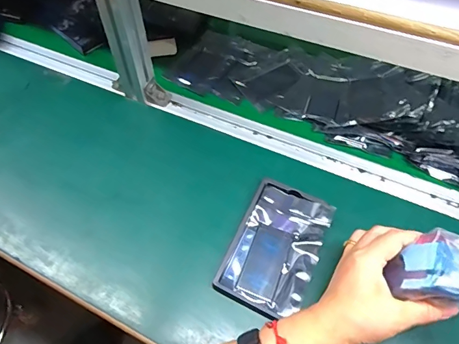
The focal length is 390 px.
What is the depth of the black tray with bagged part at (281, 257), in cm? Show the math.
Edge pixels: (303, 194), (249, 308)
Real size ≈ 15.5 cm
Apparent size = √((303 − 249)² + (308 − 194)²) = 126 px
Distance from the camera = focal length × real size / apparent size = 390 × 15.5 / 126 = 48.0 cm
